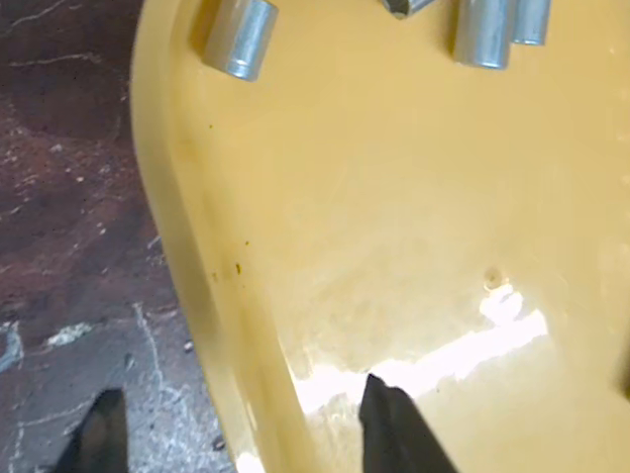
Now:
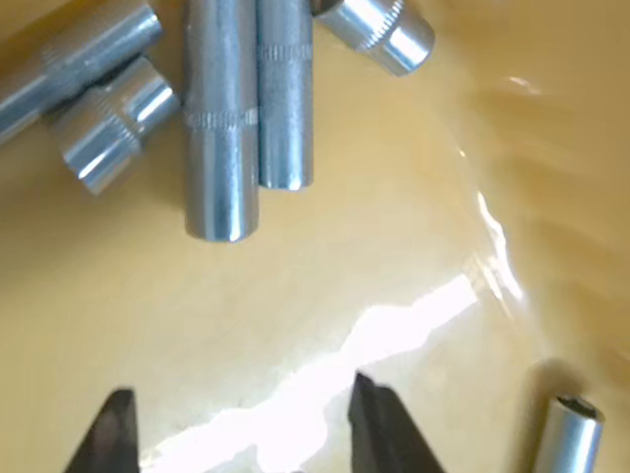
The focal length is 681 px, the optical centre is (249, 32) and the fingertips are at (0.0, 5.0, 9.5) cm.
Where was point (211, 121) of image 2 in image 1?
out of view
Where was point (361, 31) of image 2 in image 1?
out of view
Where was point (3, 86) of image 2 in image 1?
out of view
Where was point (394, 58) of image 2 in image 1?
out of view
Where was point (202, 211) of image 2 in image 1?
[472, 45]
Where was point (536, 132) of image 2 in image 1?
out of view
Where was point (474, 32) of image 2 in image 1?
out of view
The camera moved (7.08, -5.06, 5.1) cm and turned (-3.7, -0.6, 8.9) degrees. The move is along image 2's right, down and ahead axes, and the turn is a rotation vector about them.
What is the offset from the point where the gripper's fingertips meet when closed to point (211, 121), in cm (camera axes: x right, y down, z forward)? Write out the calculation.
Match in image 1: out of view, so can't triangulate
Estimated depth ~ 13.1 cm
Right of the camera = (x - centre x) * depth / focal length = (211 - 249) * 13.1 / 681 = -0.7 cm
Down from the camera = (y - centre y) * depth / focal length = (121 - 32) * 13.1 / 681 = 1.7 cm
Offset = (right, down, depth) - fingertips = (-0.7, 1.7, 13.1) - (0.0, 5.0, 9.5) = (-0.7, -3.3, 3.6) cm
Between the fingers? no
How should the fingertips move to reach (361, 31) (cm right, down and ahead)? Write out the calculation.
Match in image 1: out of view, so can't triangulate
Estimated depth ~ 13.7 cm
Right of the camera = (x - centre x) * depth / focal length = (361 - 249) * 13.7 / 681 = 2.3 cm
Down from the camera = (y - centre y) * depth / focal length = (31 - 32) * 13.7 / 681 = 0.0 cm
Offset = (right, down, depth) - fingertips = (2.3, 0.0, 13.7) - (0.0, 5.0, 9.5) = (2.3, -5.0, 4.2) cm
Between the fingers? no
